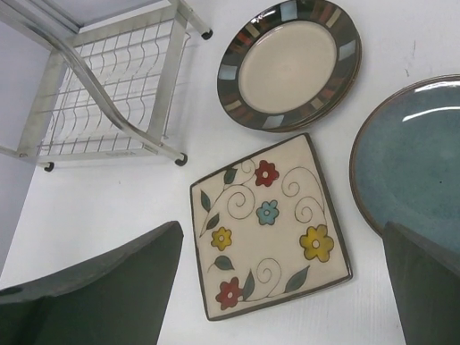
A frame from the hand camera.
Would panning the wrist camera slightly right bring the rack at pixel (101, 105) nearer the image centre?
no

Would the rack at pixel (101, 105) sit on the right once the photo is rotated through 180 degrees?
yes

